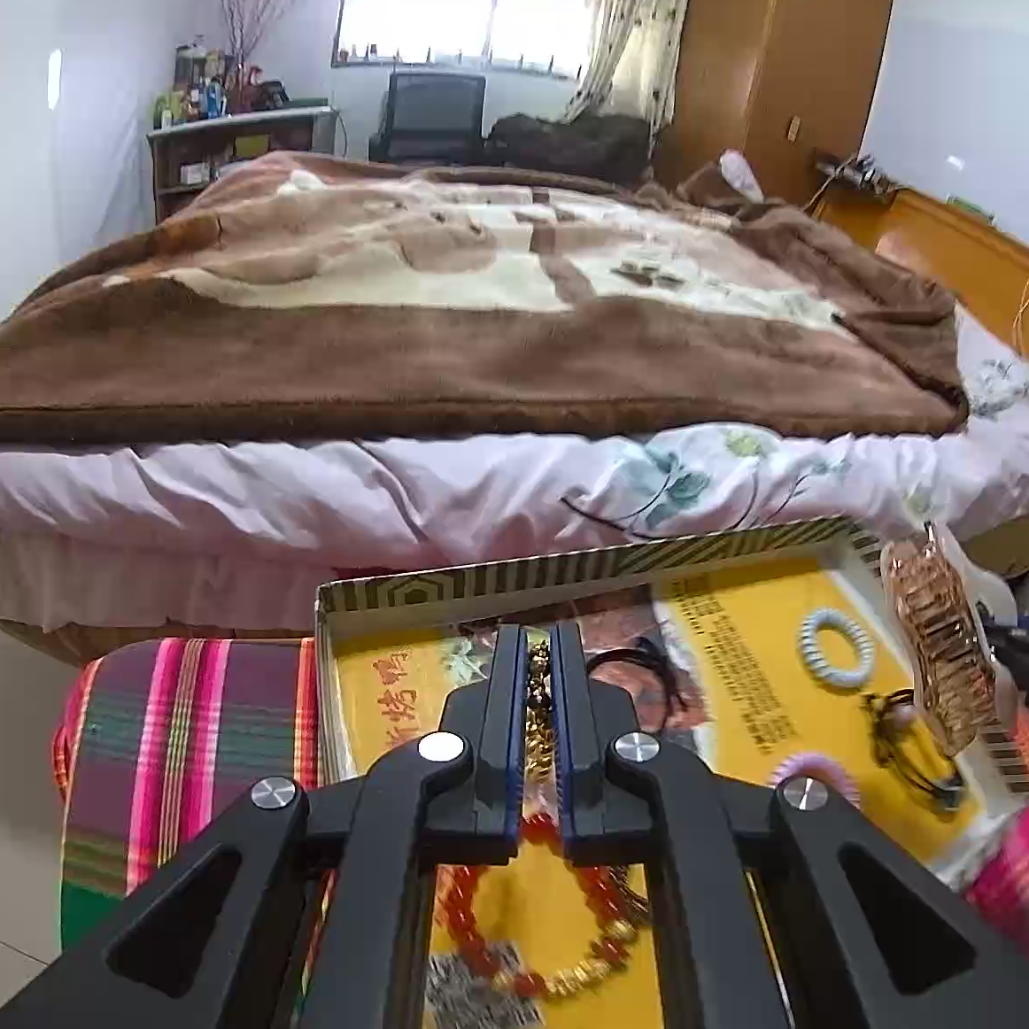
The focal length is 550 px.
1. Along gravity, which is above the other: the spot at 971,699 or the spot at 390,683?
the spot at 971,699
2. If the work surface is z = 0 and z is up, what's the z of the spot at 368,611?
about 0.016m
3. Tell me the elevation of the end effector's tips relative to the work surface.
about 0.109m
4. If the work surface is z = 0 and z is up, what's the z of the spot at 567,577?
about 0.018m
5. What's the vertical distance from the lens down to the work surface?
about 0.220m
